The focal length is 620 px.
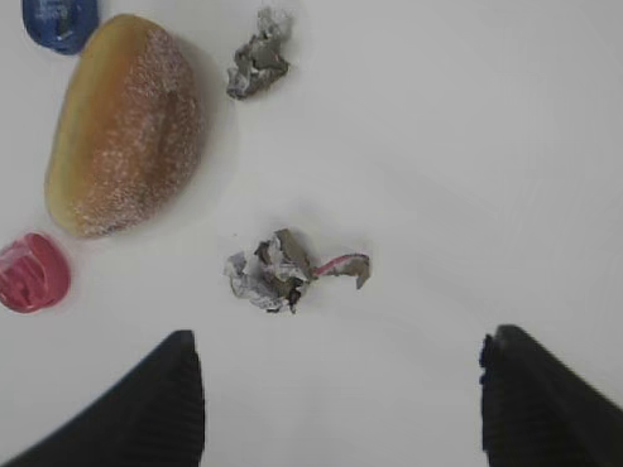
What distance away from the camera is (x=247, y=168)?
346mm

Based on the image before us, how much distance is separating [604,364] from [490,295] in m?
0.067

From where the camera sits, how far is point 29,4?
1.139ft

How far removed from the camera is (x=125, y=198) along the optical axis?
305 mm

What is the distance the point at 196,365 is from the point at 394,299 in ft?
0.757

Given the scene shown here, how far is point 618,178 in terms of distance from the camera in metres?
0.314

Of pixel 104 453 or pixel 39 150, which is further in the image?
pixel 39 150

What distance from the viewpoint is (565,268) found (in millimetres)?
320

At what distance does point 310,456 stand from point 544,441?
27.5 centimetres

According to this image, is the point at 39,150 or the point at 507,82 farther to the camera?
the point at 39,150

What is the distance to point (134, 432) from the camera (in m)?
0.086

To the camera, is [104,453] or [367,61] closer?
[104,453]

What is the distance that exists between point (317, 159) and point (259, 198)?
0.039 m

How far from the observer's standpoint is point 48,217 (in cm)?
36.6

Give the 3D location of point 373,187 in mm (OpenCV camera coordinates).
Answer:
(34, -25, 335)

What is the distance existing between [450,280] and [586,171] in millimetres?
91

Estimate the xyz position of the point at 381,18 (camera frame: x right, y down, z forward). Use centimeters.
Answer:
(3.8, -11.7, 33.2)

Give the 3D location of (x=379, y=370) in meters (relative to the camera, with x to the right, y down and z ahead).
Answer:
(0.037, 0.075, 0.338)

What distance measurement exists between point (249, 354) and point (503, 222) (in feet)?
0.513

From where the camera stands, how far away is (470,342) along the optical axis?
12.96 inches

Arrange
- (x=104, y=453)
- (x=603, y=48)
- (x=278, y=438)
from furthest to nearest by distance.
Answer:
(x=278, y=438) → (x=603, y=48) → (x=104, y=453)

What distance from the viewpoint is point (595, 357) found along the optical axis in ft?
1.048

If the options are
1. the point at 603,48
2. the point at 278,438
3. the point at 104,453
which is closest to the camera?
the point at 104,453
